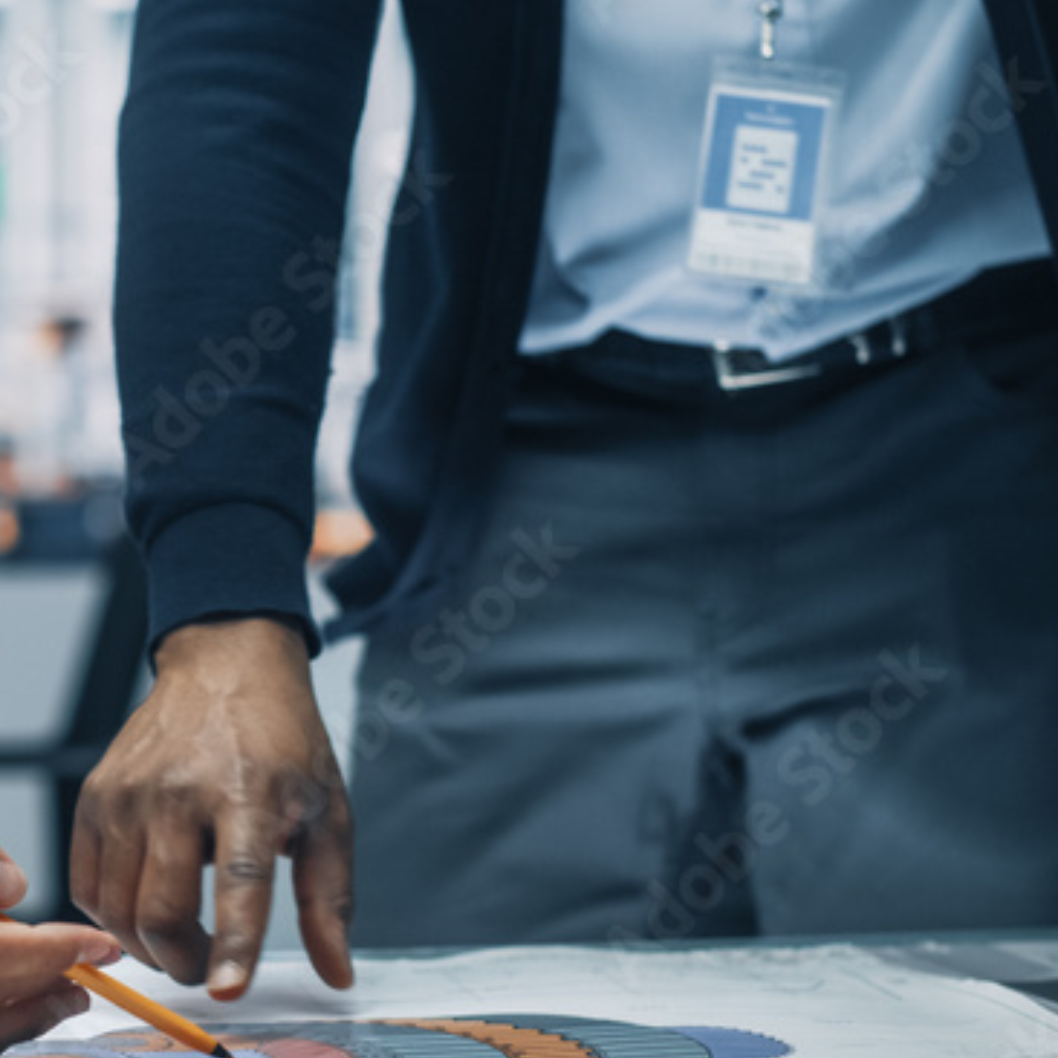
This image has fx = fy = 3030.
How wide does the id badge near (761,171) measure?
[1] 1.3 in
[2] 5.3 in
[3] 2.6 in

[3]

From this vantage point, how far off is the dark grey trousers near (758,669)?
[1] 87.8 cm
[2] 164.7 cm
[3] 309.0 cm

[2]

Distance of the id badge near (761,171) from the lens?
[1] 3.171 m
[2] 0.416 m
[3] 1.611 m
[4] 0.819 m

[3]

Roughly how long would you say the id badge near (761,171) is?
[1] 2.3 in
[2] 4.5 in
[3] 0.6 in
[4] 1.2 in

[2]

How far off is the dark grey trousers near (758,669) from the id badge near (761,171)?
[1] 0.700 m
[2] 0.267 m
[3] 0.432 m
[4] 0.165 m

[2]

